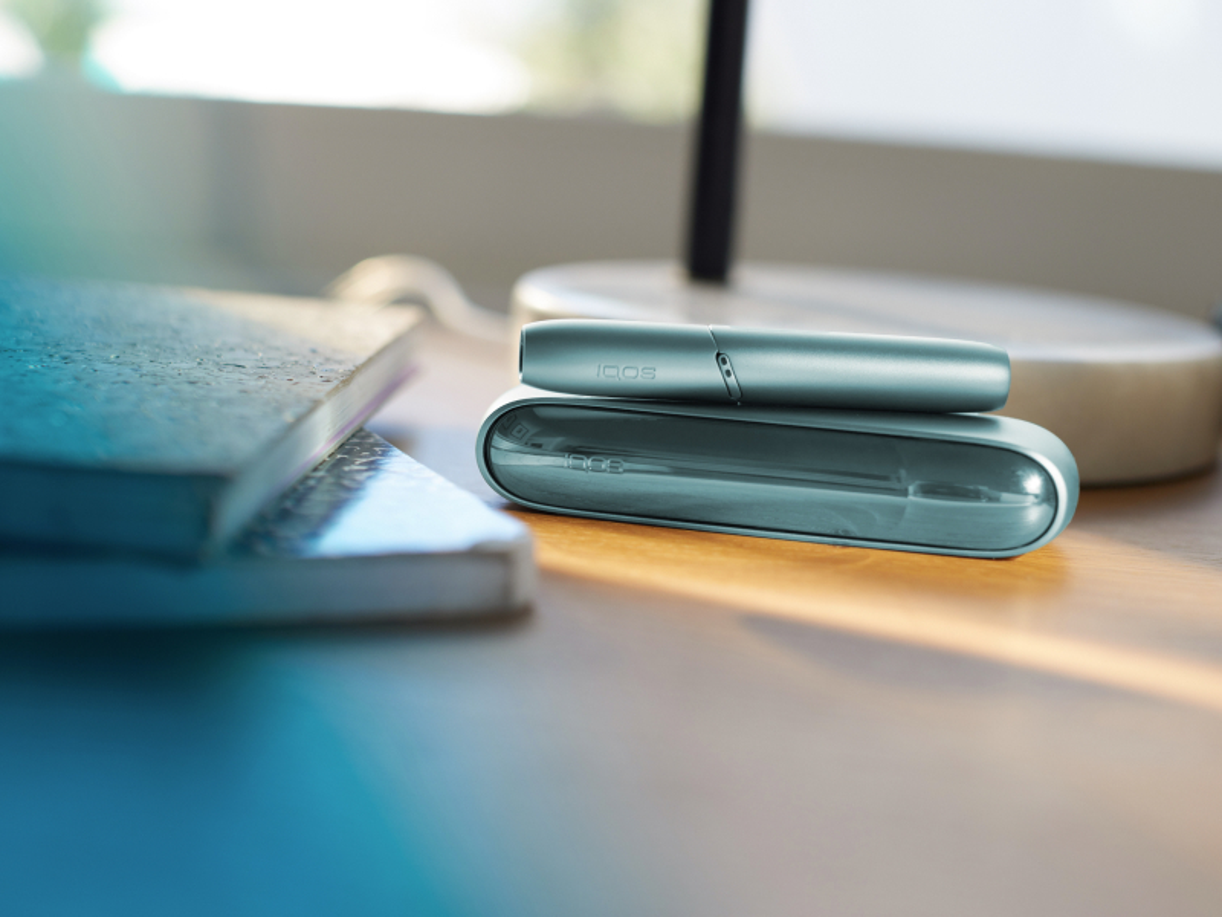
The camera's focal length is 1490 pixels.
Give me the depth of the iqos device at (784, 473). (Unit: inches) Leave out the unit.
11.1
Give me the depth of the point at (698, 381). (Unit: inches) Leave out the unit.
11.0
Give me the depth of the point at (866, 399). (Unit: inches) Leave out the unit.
11.0
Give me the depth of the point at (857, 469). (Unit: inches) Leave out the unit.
11.0
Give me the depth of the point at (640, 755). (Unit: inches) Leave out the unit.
9.0
